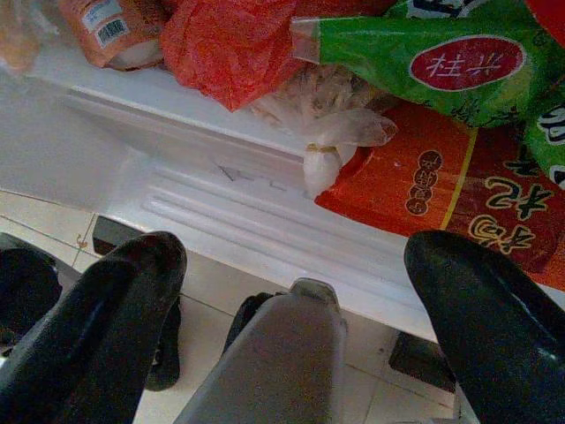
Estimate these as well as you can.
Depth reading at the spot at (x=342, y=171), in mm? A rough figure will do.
195

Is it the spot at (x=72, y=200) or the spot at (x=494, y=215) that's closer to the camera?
spot at (x=494, y=215)

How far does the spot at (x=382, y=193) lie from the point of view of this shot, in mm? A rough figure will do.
192

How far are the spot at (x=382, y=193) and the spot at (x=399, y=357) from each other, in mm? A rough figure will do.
408

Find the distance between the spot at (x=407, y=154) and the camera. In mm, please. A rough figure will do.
180

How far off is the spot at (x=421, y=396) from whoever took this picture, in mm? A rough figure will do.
524

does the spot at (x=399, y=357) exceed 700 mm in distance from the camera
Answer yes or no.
no

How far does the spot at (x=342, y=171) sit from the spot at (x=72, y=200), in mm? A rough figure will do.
421

